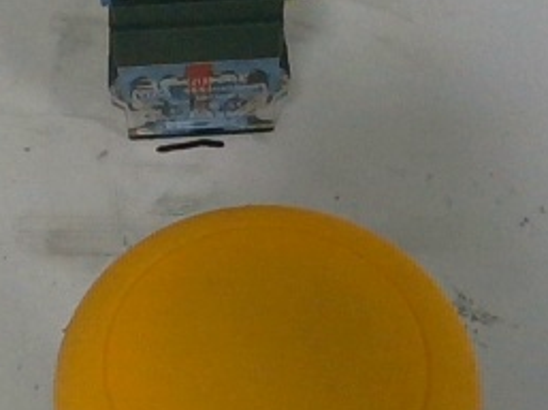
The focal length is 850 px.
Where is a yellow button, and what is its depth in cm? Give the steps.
Position in the image: (267, 372)
Endpoints: (56, 401), (478, 401)
Span in the image = 478 − 56 = 422 px
Physical span ≈ 3.5 cm
Depth = focal length × physical span / span in the image = 850 × 3.5 / 422 = 7.0 cm
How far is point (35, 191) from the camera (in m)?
0.182
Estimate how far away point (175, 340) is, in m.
0.073
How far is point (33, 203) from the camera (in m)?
0.180
